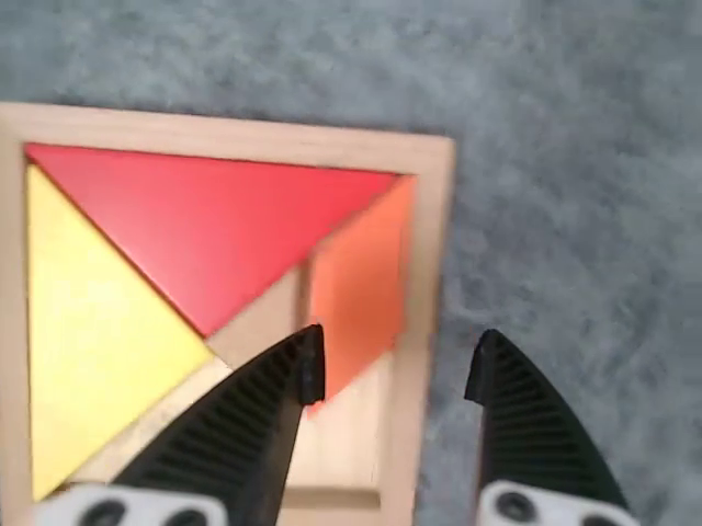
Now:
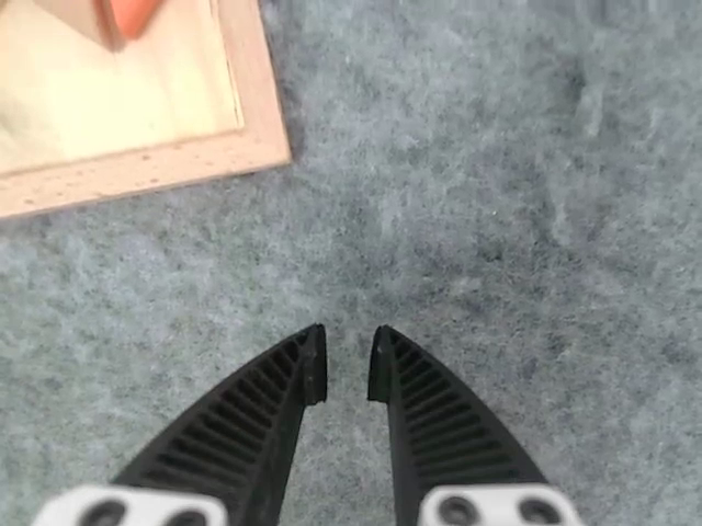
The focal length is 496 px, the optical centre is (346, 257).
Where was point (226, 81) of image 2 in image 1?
[370, 451]
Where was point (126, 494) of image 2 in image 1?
on the gripper
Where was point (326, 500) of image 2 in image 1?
out of view
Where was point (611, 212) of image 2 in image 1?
out of view
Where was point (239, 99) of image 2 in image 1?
[378, 473]
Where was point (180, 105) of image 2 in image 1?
[328, 463]
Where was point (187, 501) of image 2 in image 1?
on the gripper
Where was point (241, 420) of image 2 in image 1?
on the gripper
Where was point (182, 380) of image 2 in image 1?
out of view
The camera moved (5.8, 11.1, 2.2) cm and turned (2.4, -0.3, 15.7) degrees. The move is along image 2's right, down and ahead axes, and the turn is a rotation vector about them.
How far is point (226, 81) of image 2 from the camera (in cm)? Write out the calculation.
Match in image 1: (370, 451)
Lens distortion: small
With the camera's turn undone = (370, 451) rotated by (-2.4, 0.3, -15.7) degrees = (428, 461)
Shift in y = 461 - 81 = 380 px
Pixels from centre = 461 - 257 = 204 px
Depth = (focal length · move down - pixels from centre · move ahead) / shift = (496 · 11.1 - 204 · 2.2) / 380 = (5505.6 - 448.8) / 380 = 5056.8 / 380 = 13.3 cm
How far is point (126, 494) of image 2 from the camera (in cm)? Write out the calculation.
Match in image 1: it moves with the camera, so can't triangulate
Depth by eye ≈ 7.3 cm
